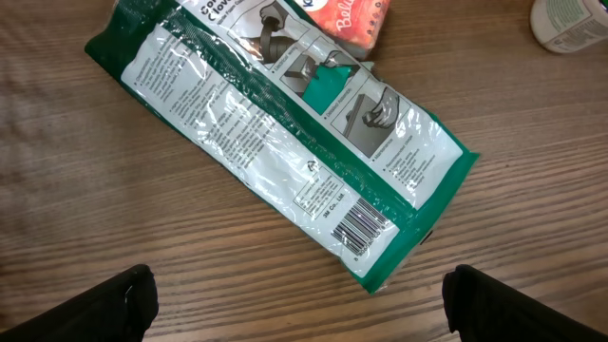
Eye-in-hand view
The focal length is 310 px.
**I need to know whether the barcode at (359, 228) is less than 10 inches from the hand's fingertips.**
yes

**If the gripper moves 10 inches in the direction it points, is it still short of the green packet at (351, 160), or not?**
no

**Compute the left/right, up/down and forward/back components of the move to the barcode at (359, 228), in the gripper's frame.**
1.6 inches right, 2.7 inches down, 4.6 inches forward

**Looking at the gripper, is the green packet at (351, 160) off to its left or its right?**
right

